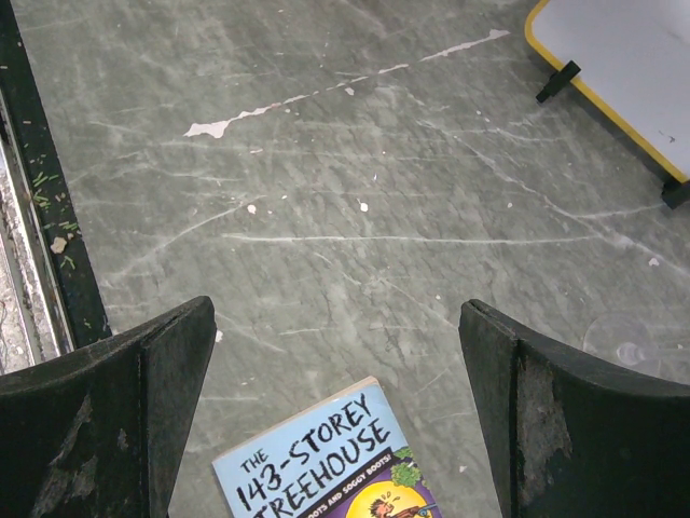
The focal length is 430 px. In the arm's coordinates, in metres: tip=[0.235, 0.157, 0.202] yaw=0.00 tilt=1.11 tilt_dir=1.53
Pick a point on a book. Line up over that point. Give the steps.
Book: pixel (325, 475)
Spot straight below the gripper: (328, 331)
Error right in the image ≈ 0.000 m
Error up in the image ≈ -0.101 m
Image right, in the arm's axes = (cos(yaw), sin(yaw)) = (cos(0.00), sin(0.00)) = (1.000, 0.000)
Image up, in the arm's axes = (-sin(yaw), cos(yaw)) = (0.000, 1.000)
Move = error right × image right + error up × image up = 0.000 × (1.000, 0.000) + (-0.101) × (0.000, 1.000) = (0.000, -0.101) m
Goal = tip + move = (0.235, 0.157) + (0.000, -0.101) = (0.235, 0.056) m
Length of the move = √(0.000² + (-0.101)²) = 0.101 m
Lined up already (within 0.02 m)? 0.101 ≥ 0.02, so no
